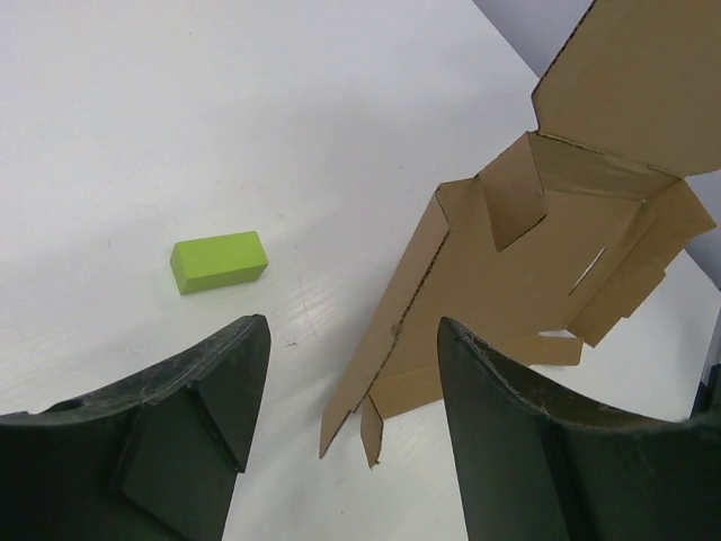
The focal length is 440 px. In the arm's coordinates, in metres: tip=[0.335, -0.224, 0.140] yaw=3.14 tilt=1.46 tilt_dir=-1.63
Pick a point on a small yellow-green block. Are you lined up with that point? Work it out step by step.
Small yellow-green block: at (229, 259)
Where the gripper would land if it went straight down: (249, 412)
Error right in the image ≈ -0.030 m
Error up in the image ≈ 0.080 m
Image right, in the arm's axes = (cos(yaw), sin(yaw)) = (cos(3.14), sin(3.14)) = (-1.000, 0.002)
Image up, in the arm's axes = (-sin(yaw), cos(yaw)) = (-0.002, -1.000)
Move = error right · image right + error up · image up = -0.030 · (-1.000, 0.002) + 0.080 · (-0.002, -1.000) = (0.030, -0.080) m
Target = tip + move = (0.335, -0.224) + (0.030, -0.080) = (0.365, -0.304) m
Length of the move = √(0.030² + (-0.080)²) = 0.085 m
Lined up (within 0.02 m)? 0.085 ≥ 0.02, so no
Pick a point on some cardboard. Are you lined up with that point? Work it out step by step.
Cardboard: at (561, 236)
Where the gripper would land if it went straight down: (249, 412)
Error right in the image ≈ 0.165 m
Error up in the image ≈ 0.112 m
Image right, in the arm's axes = (cos(yaw), sin(yaw)) = (cos(3.14), sin(3.14)) = (-1.000, 0.002)
Image up, in the arm's axes = (-sin(yaw), cos(yaw)) = (-0.002, -1.000)
Move = error right · image right + error up · image up = 0.165 · (-1.000, 0.002) + 0.112 · (-0.002, -1.000) = (-0.165, -0.112) m
Target = tip + move = (0.335, -0.224) + (-0.165, -0.112) = (0.170, -0.336) m
Length of the move = √((-0.165)² + (-0.112)²) = 0.199 m
Lined up (within 0.02 m)? 0.199 ≥ 0.02, so no
